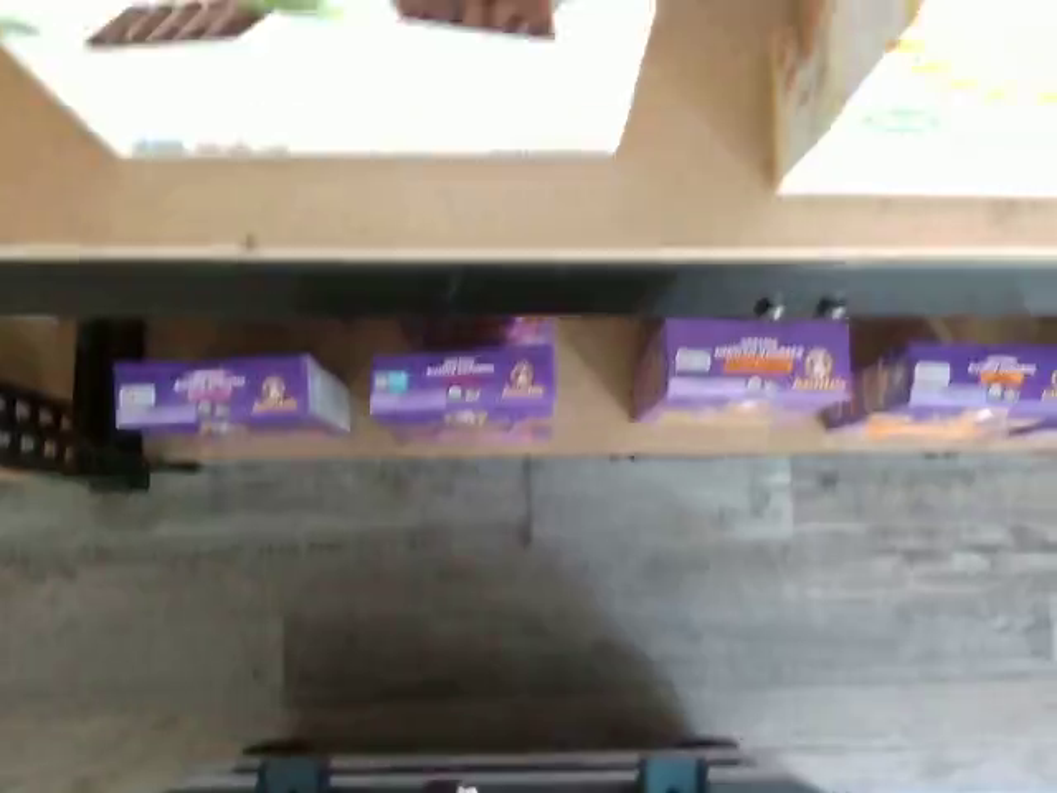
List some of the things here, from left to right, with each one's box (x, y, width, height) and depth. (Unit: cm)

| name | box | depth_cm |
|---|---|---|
| white box | [0, 0, 654, 157] | 23.5 |
| black metal bracket | [64, 319, 86, 172] | 87.3 |
| purple box | [116, 355, 236, 79] | 73.0 |
| purple box | [370, 344, 187, 97] | 73.4 |
| purple box | [634, 319, 217, 102] | 74.0 |
| white box | [775, 0, 282, 198] | 22.0 |
| purple box | [824, 342, 233, 97] | 74.5 |

